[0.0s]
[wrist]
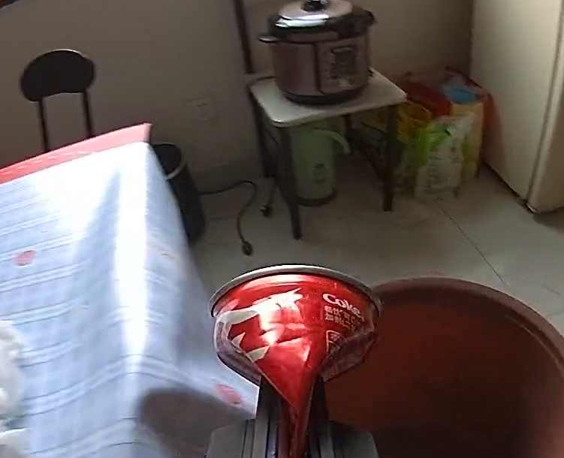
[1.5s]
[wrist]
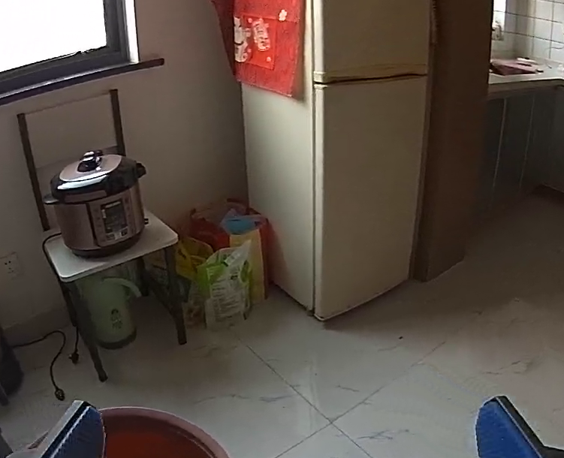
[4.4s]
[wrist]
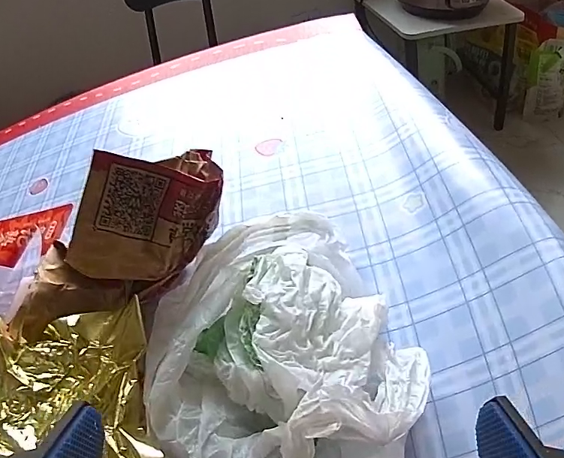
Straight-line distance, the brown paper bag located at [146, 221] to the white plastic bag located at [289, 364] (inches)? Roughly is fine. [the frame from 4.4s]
About 5 inches, straight-line.
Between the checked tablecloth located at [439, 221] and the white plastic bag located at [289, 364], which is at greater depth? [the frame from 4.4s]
The checked tablecloth lies farther out.
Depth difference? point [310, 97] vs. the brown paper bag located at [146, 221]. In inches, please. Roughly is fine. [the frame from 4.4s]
Around 8 inches deeper.
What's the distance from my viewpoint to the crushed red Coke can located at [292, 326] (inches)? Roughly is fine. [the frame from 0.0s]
Approximately 4 inches.
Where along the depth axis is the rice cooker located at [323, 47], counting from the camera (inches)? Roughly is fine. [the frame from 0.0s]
I'd say 43 inches.
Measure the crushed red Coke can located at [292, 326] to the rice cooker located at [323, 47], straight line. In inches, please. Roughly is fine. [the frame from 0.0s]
~43 inches
